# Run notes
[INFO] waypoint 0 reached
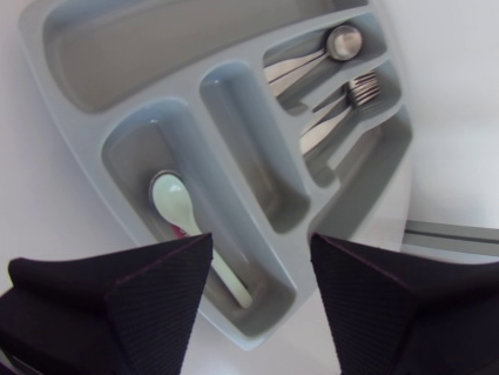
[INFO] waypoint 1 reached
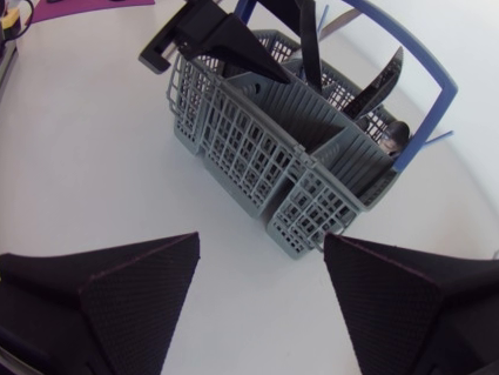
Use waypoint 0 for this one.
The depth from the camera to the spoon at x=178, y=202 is 17.4 centimetres.
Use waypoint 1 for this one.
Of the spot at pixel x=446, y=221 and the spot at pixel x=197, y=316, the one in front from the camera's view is the spot at pixel x=197, y=316.
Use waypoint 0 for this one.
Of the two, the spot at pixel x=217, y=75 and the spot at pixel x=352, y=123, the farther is the spot at pixel x=352, y=123.
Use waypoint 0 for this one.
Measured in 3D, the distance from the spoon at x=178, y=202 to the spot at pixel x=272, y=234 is 6.8 centimetres.
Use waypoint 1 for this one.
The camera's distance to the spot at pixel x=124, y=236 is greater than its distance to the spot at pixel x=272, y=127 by 3.1 centimetres.
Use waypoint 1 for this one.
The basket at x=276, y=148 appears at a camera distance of 20.8 centimetres.
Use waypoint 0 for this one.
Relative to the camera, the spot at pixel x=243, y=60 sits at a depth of 15.7 centimetres.
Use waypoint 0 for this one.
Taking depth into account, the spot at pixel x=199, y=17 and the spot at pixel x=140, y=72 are 7.1 centimetres apart.
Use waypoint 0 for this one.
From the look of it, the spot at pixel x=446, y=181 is 57.7 centimetres from the camera.
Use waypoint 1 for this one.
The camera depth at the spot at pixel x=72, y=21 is 41.1 centimetres.
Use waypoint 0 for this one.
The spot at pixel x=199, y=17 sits 17.9 centimetres from the camera.
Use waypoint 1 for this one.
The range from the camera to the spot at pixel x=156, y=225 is 24.7 centimetres.
